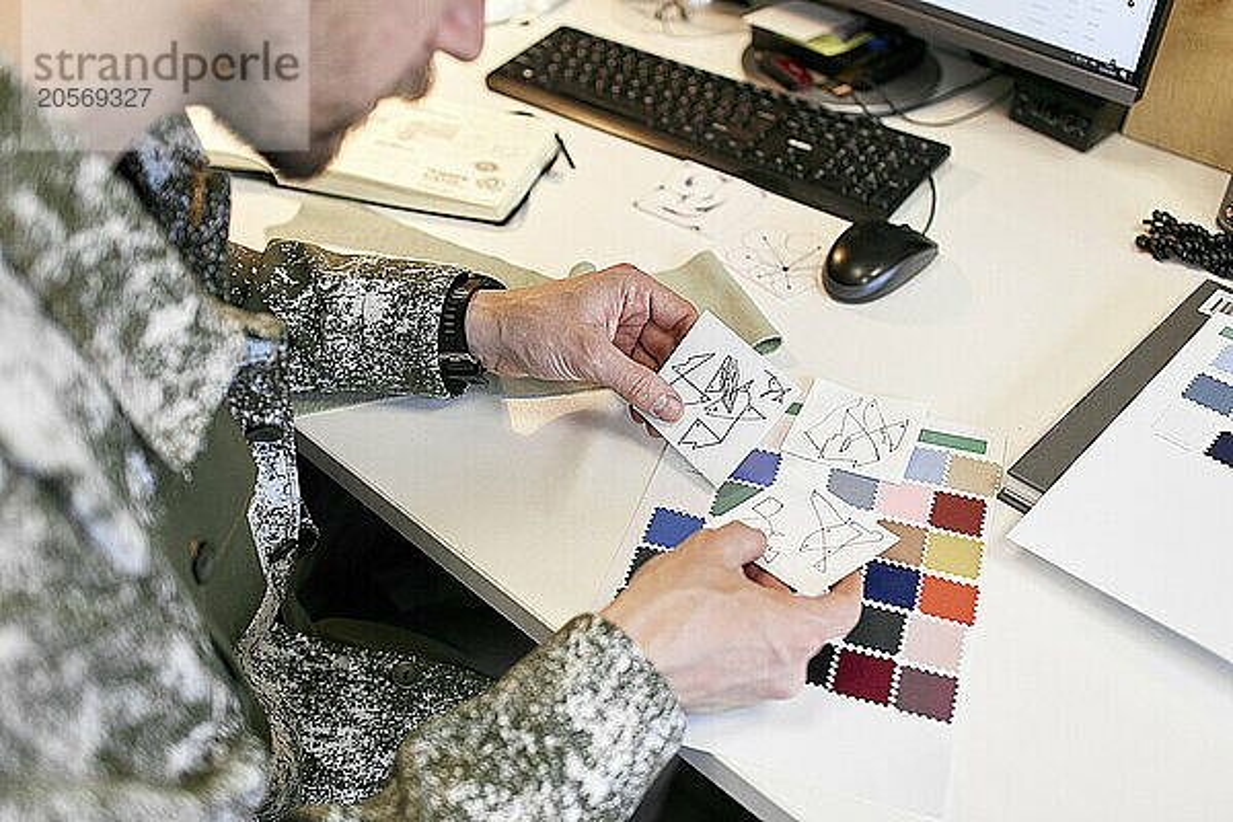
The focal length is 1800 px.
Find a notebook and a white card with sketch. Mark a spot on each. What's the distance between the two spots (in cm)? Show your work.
Notebook: pixel (418, 157), depth ~ 129.7 cm
White card with sketch: pixel (810, 529), depth ~ 102.6 cm
Gap in the image plane ~ 35.7 cm
Depth gap = 129.7 - 102.6 = 27.1 cm
Straight-line distance = sqrt(gap in the image plane**2 + depth gap**2) = sqrt(35.7**2 + 27.1**2) = 44.8 cm
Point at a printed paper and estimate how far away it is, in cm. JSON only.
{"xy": [722, 399], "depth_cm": 108.4}
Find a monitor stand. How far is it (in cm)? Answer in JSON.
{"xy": [870, 97], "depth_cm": 137.9}
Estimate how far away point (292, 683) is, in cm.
107.0
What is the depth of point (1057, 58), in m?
1.253
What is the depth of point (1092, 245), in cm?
121.9
